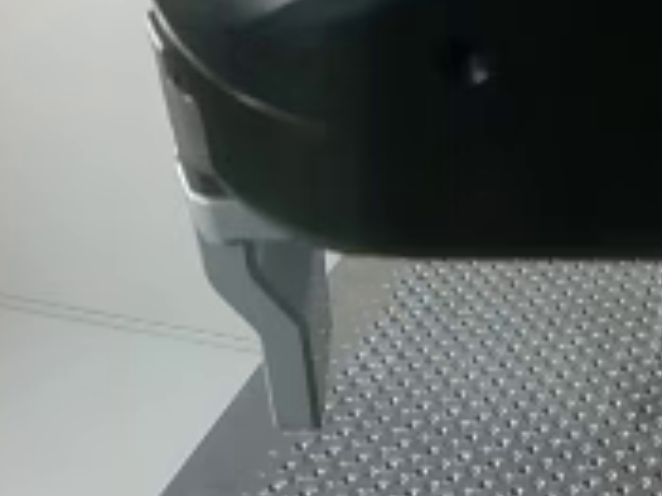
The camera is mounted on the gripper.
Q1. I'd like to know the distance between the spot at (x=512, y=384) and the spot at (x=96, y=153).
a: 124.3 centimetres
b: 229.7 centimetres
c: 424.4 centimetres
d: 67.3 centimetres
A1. a

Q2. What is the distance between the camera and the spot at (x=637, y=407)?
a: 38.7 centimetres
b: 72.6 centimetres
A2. b

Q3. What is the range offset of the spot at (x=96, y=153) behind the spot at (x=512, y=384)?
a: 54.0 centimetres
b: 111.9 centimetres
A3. b

